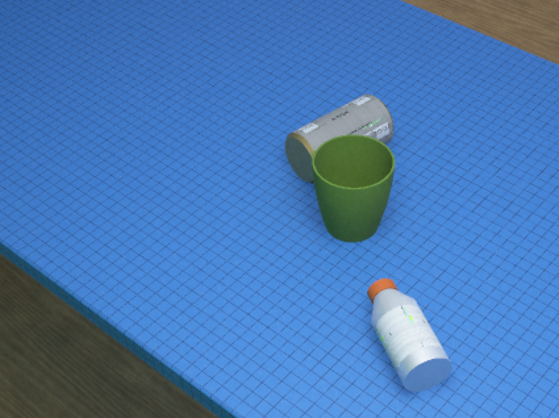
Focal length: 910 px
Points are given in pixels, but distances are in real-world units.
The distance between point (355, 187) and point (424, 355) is 0.27 metres.
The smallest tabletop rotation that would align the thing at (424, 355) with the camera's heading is 16 degrees.
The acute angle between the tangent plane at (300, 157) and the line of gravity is 0 degrees.
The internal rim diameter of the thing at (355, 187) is 0.08 metres.
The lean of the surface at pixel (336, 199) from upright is 4 degrees.
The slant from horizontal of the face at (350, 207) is 84 degrees.
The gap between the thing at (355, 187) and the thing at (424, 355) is 0.08 metres.
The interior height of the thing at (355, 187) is 0.09 metres.
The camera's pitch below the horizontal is 44 degrees.
